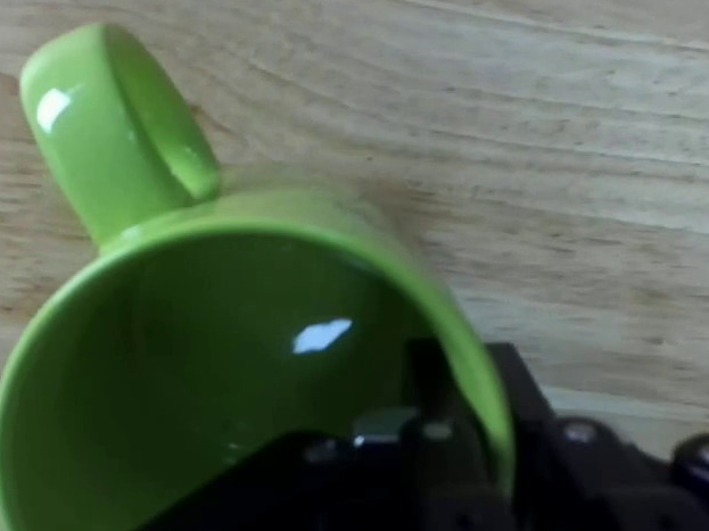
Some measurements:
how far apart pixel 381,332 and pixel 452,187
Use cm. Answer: That's roughly 5 centimeters.
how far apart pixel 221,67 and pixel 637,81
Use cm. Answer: That's roughly 11 centimeters.
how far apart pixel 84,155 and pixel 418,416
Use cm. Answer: That's roughly 7 centimeters.
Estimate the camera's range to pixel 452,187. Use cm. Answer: About 24 centimeters from the camera.
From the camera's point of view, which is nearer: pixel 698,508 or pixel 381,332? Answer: pixel 698,508
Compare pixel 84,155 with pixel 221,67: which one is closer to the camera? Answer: That's pixel 84,155.
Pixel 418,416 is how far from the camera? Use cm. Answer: It's roughly 13 centimeters from the lens.
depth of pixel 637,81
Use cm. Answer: About 23 centimeters from the camera.
